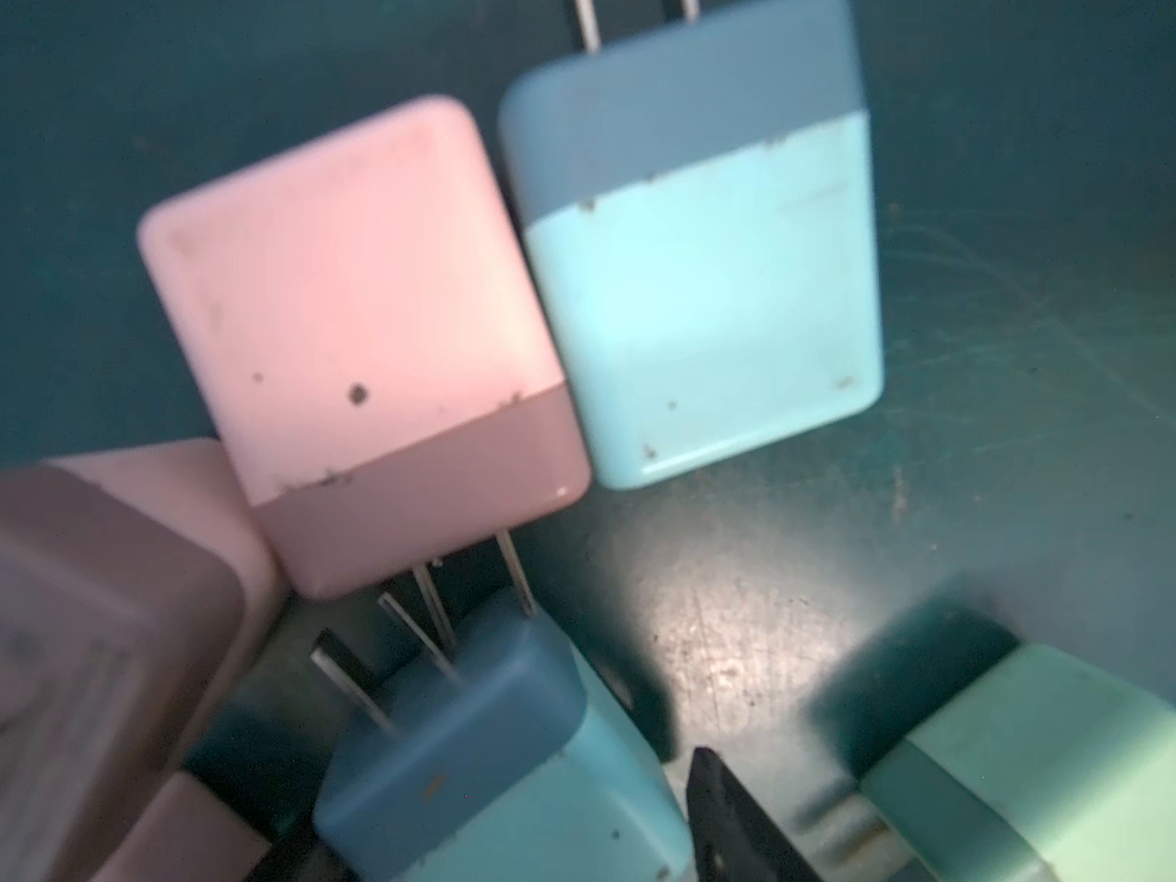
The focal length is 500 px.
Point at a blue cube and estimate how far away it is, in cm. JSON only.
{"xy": [705, 301], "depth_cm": 6.0}
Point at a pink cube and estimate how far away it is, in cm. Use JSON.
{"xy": [359, 323], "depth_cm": 5.7}
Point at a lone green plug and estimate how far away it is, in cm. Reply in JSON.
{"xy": [1060, 769], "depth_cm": 8.3}
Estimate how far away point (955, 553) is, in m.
0.094
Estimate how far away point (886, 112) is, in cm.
7.6
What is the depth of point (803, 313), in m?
0.061
